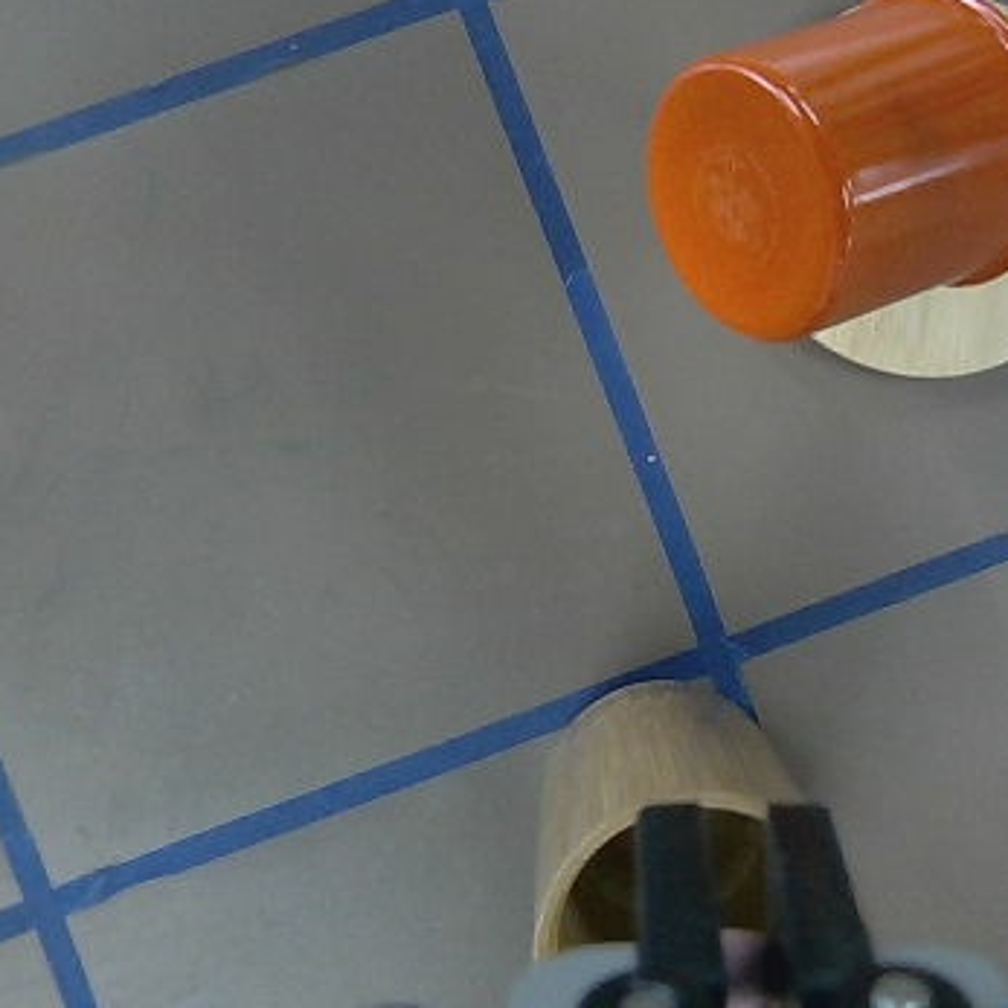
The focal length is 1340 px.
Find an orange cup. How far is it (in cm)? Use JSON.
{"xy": [849, 164], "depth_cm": 28.2}
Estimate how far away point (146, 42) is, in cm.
44.5
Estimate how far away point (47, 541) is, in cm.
44.4
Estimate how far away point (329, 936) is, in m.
0.448
